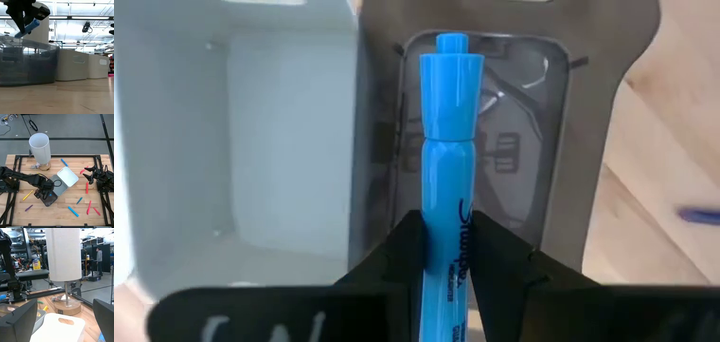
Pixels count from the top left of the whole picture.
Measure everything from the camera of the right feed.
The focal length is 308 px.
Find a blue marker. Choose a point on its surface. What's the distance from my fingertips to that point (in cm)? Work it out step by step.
Where the fingertips would meet: pixel (448, 227), depth ≈ 11.0 cm
Blue marker: pixel (450, 163), depth ≈ 8.7 cm
Forward = object depth - fingertip depth = 8.7 - 11.0 = -2.3 cm
Right of the fingertips ≈ -0.1 cm
Down from the fingertips ≈ -2.2 cm
Distance = √(forward² + right² + down²) = √((-2.3)² + (-0.1)² + (-2.2)²) = 3.2 cm
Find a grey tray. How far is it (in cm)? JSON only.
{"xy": [238, 142], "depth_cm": 25.2}
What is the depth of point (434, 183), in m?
0.09
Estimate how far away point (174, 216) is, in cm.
21.2
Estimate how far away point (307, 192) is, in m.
0.25
